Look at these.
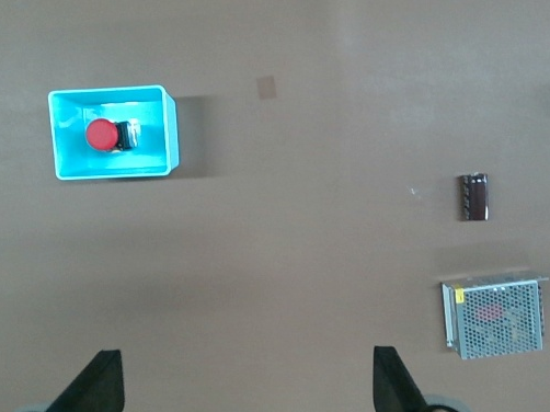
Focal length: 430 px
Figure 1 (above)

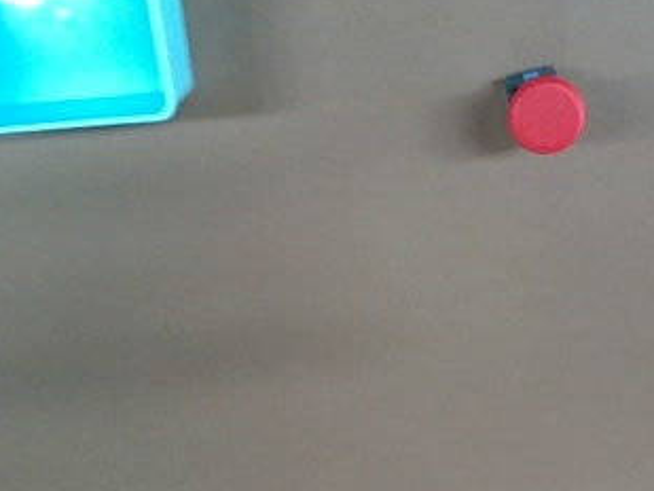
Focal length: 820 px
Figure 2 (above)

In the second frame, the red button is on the right.
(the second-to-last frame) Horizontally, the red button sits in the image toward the left.
